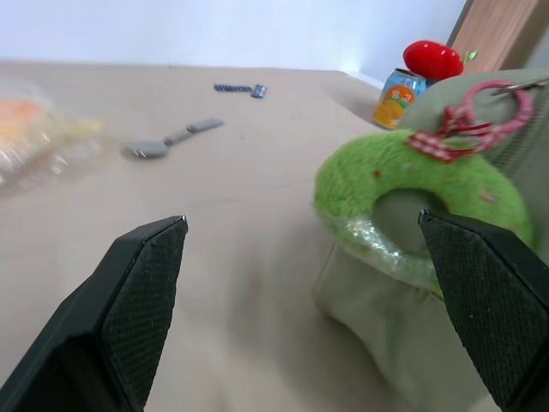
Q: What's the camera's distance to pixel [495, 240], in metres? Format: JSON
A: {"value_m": 0.073}
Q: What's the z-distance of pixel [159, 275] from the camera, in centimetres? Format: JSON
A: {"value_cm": 8.1}
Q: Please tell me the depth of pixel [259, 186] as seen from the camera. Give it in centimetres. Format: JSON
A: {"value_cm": 31.8}
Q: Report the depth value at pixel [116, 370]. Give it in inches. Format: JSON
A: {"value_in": 2.4}
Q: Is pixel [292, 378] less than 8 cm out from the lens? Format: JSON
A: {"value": false}
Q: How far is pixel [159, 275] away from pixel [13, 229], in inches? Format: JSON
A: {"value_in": 7.3}
